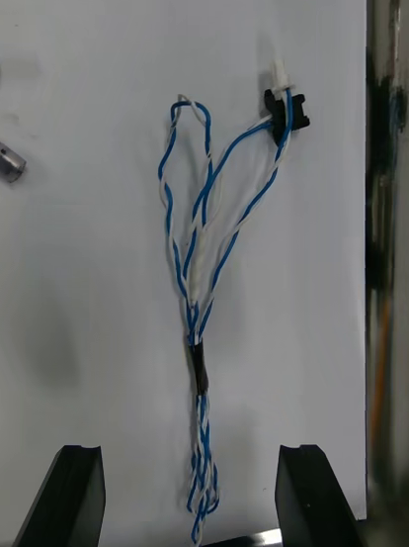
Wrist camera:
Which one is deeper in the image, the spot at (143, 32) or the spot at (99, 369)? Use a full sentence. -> Of the spot at (99, 369) and the spot at (143, 32), the one with the larger depth is the spot at (99, 369).
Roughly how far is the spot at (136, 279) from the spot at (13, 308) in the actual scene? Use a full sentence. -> Taking depth into account, the spot at (136, 279) and the spot at (13, 308) are 36 millimeters apart.
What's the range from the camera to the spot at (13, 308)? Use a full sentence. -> The z-distance from the camera to the spot at (13, 308) is 110 millimeters.
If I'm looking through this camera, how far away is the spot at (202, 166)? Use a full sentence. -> The distance from the camera to the spot at (202, 166) is 109 millimeters.
